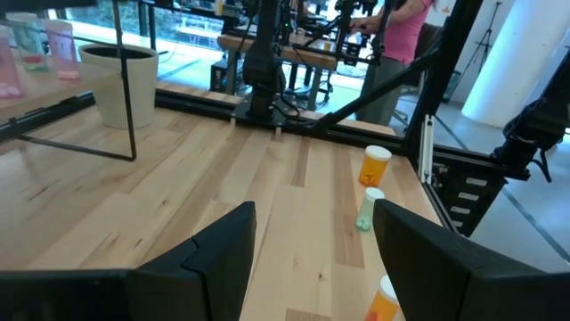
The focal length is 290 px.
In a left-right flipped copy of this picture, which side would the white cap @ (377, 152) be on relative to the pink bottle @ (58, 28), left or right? left
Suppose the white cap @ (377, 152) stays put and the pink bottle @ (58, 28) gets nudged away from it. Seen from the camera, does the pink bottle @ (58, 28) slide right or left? left
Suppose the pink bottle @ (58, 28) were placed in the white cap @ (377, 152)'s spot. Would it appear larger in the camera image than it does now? no
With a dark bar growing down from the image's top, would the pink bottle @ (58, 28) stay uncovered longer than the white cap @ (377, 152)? no
